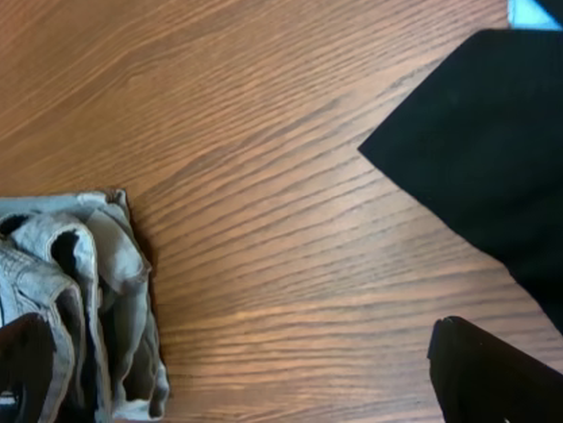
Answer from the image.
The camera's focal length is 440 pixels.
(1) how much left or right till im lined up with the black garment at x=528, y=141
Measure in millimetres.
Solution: Right 147 mm
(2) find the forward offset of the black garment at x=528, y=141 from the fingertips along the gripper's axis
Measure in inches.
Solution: 5.5 in
